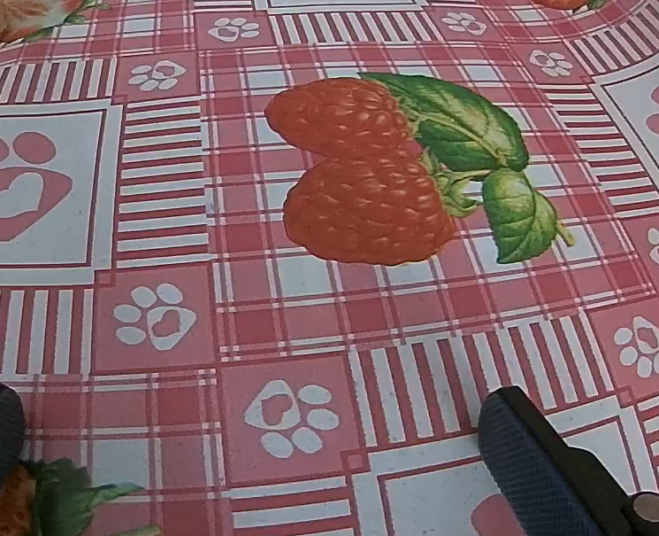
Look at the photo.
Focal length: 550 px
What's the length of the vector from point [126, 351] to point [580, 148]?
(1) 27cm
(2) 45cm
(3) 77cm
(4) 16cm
(4)
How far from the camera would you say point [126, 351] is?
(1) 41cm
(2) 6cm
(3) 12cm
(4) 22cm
(3)
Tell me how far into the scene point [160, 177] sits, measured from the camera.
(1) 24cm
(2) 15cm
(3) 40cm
(2)
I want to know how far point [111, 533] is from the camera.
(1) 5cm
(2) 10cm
(2)
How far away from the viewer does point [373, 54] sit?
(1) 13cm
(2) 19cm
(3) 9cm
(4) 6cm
(2)
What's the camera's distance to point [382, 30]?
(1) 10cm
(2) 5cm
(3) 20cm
(3)
